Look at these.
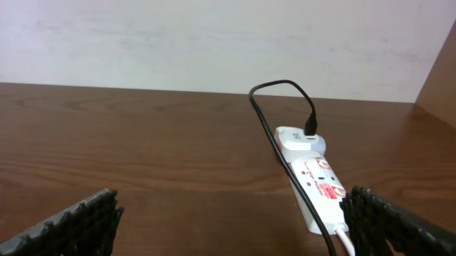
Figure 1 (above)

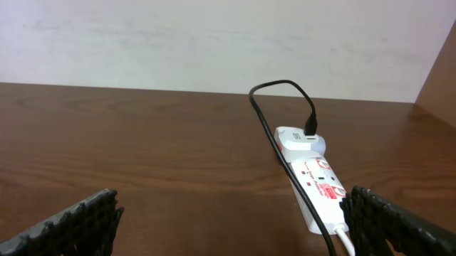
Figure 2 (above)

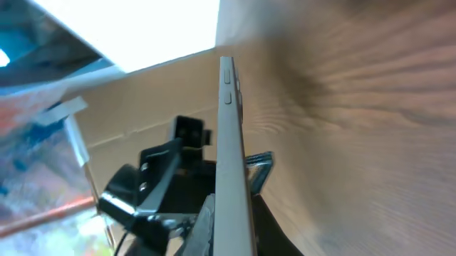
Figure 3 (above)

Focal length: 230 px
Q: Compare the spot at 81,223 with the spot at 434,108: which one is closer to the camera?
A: the spot at 434,108
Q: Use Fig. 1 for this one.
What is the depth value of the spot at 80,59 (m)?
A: 0.563 metres
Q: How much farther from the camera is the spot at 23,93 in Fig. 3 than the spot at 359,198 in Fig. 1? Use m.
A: 0.722 metres
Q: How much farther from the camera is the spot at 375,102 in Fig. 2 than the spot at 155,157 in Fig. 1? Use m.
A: 0.244 metres
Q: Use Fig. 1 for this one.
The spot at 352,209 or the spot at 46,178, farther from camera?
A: the spot at 46,178
